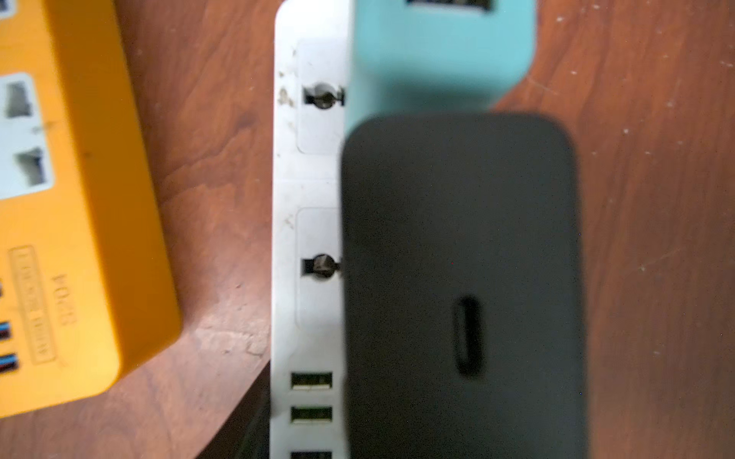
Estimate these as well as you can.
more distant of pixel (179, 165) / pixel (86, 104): pixel (179, 165)
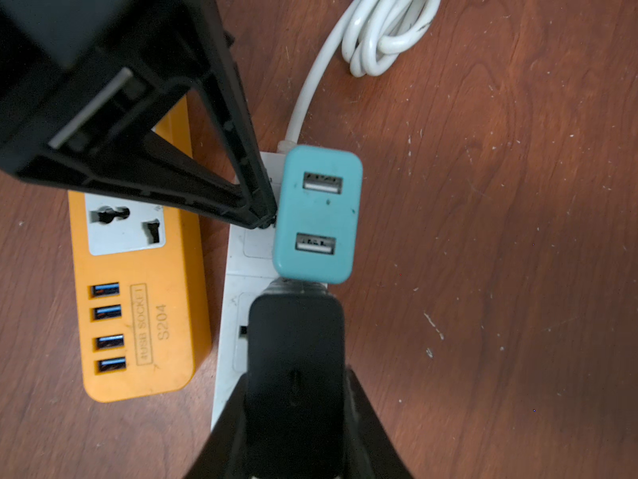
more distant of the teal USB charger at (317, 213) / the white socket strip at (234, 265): the white socket strip
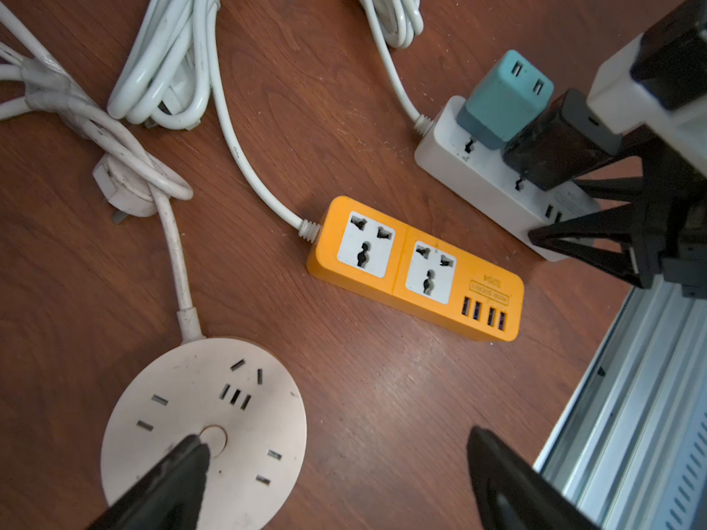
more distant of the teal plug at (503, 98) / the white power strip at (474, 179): the white power strip
